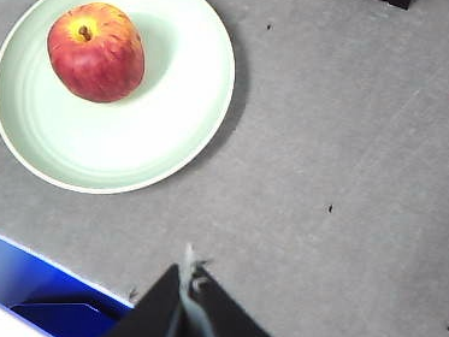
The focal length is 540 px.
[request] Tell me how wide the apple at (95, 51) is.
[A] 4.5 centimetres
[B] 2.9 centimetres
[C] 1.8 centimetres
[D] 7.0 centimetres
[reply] [D] 7.0 centimetres
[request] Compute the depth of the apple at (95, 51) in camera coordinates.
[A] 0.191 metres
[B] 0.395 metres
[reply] [B] 0.395 metres
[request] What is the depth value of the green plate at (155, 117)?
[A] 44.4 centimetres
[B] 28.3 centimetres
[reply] [A] 44.4 centimetres
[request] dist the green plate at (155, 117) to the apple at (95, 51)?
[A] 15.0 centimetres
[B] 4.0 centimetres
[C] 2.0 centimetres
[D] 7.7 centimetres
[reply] [D] 7.7 centimetres
